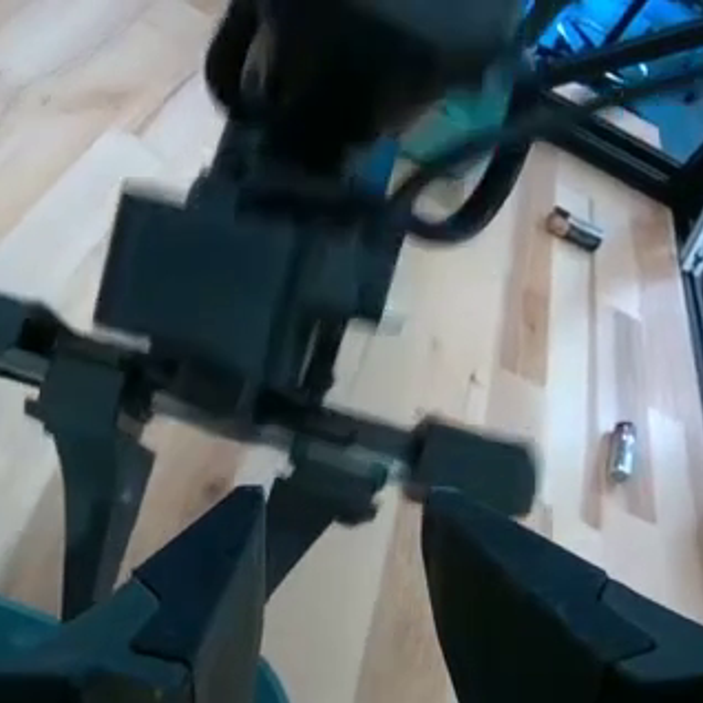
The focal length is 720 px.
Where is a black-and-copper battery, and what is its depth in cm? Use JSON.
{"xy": [575, 231], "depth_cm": 63.4}
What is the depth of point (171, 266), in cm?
16.1
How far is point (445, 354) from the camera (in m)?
0.484
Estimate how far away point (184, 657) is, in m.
0.061
